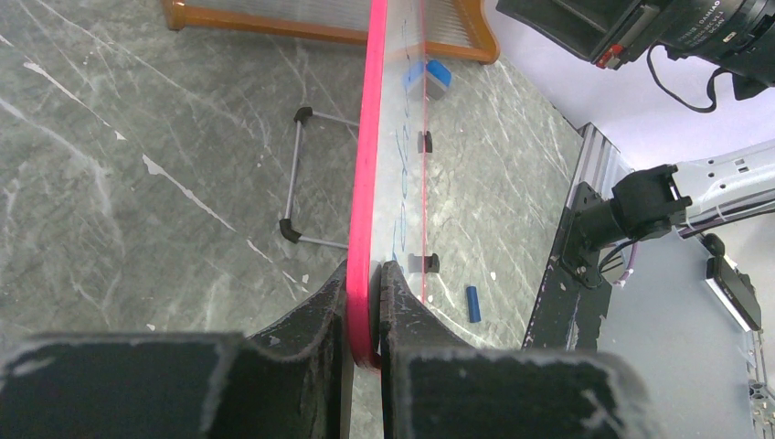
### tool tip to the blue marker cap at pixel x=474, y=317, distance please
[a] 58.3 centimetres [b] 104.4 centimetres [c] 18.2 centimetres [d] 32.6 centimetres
[d]

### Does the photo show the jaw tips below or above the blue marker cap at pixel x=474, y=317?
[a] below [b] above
[b]

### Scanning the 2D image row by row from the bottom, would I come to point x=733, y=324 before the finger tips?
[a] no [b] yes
[b]

